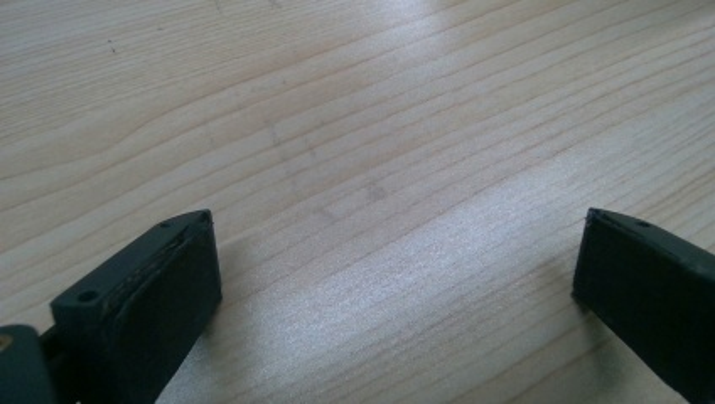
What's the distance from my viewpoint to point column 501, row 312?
9.4 cm
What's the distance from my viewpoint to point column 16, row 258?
10.2 cm
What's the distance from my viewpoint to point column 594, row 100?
12.5 cm
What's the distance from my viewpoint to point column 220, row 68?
13.3 cm
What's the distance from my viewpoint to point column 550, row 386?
8.6 cm
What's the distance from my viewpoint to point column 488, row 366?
8.9 cm
